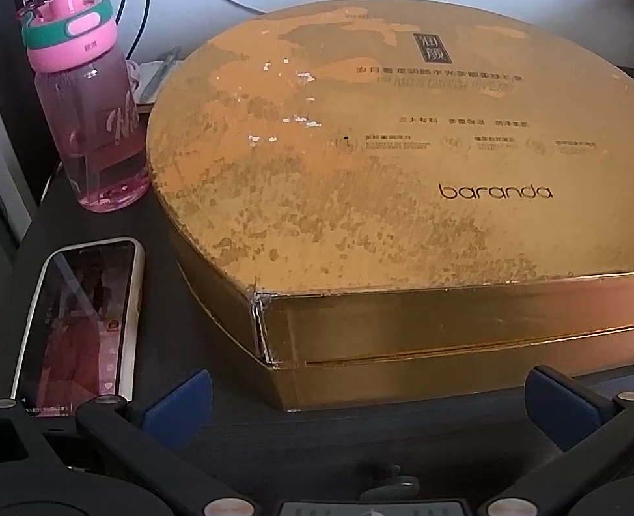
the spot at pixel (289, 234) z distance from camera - 205 mm
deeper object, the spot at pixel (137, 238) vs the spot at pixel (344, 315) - The spot at pixel (137, 238)
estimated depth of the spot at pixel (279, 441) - 255 mm
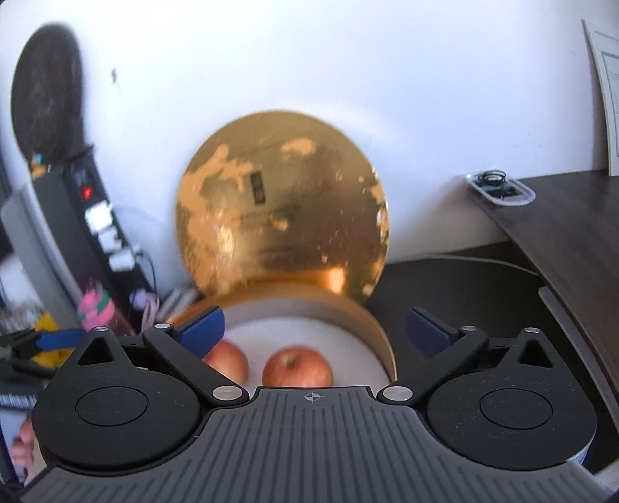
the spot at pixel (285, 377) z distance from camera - 278 mm
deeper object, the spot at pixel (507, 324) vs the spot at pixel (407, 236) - The spot at pixel (407, 236)
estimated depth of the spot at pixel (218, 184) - 445 mm
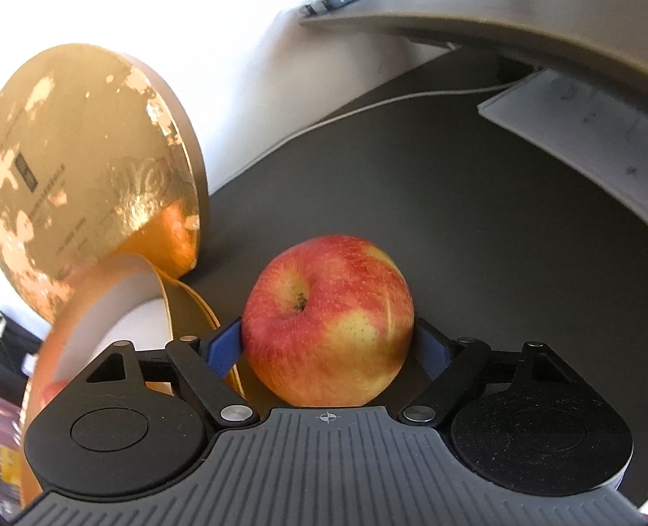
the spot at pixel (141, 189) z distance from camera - 246 mm
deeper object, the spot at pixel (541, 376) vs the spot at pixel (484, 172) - The spot at pixel (484, 172)
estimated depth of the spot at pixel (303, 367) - 99 mm
